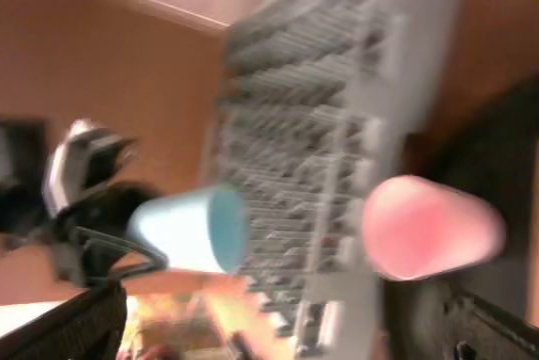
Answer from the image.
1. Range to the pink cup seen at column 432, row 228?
22.8 cm.
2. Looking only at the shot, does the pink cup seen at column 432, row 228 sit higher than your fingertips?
Yes.
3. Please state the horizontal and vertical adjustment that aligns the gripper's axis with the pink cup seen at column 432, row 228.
10.8 cm to the right / 5.5 cm down.
